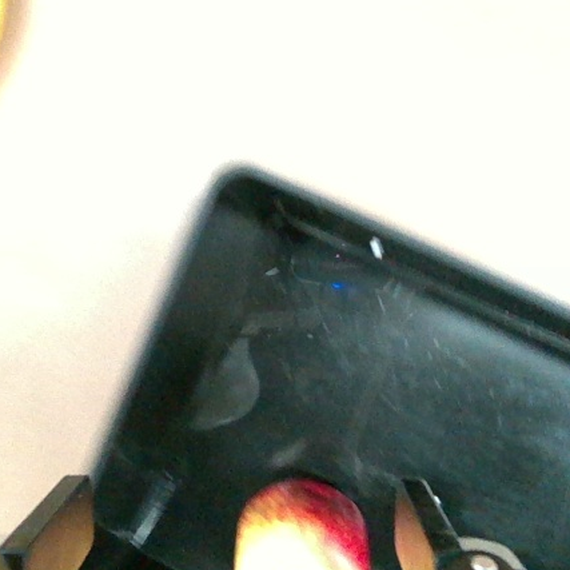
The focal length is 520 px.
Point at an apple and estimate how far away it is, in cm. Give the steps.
Pixel: (303, 555)
Edge pixels: (235, 551), (369, 551)
Apparent size = 369 - 235 = 134 px
Physical size ~ 6.2 cm
Distance = focal length * physical size / apparent size = 520 * 6.2 / 134 = 24.1 cm
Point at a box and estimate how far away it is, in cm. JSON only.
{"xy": [445, 383], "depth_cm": 28.0}
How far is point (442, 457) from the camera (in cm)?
28.3
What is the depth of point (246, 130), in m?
0.287
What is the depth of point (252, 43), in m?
0.283
